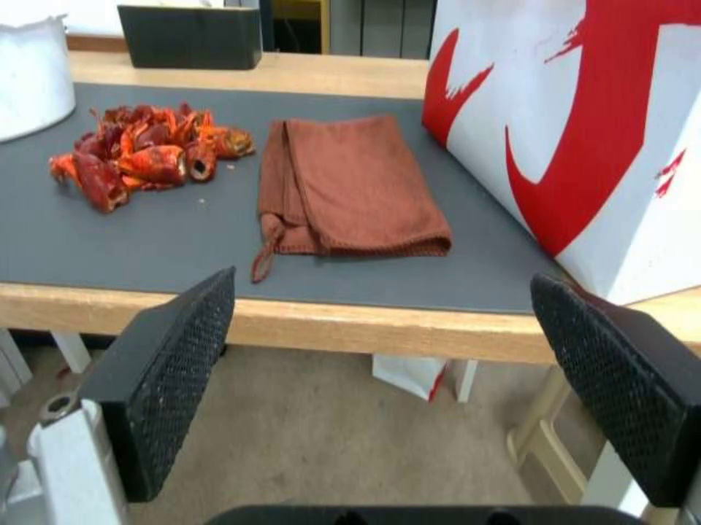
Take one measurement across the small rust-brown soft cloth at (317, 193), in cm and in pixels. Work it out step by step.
True size ~ 15.2 cm
Endpoints: (258, 202), (423, 179)
Size in pixels = sqrt((423 - 258)**2 + (202 - 179)**2) = 167 px
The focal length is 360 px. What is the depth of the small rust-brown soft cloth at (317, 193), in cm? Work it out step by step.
Distance = focal length * true size / size in pixels = 360 * 15.2 / 167 = 32.8 cm
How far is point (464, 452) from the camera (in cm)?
98.0
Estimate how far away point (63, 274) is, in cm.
24.8
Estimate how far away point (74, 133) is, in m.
0.43
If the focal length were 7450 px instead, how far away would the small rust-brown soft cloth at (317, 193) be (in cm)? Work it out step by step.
Distance = focal length * true size / size in pixels = 7450 * 15.2 / 167 = 678.1 cm
